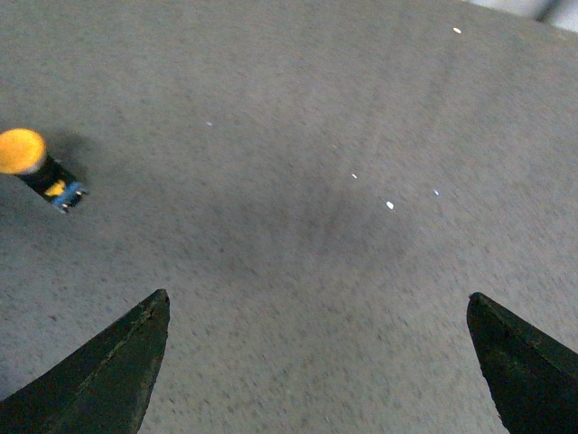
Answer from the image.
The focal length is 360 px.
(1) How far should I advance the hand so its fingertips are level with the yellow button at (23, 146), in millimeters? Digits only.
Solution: 173
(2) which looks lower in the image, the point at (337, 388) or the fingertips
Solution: the point at (337, 388)
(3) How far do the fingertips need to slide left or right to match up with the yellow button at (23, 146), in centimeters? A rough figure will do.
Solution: left 20
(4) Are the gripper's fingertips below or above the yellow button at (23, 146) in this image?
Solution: below
